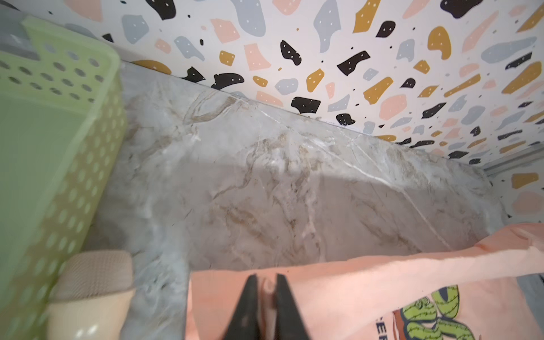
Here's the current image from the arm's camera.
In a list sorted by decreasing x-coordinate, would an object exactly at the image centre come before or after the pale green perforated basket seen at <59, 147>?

before

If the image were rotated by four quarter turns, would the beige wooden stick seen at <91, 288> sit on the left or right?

left

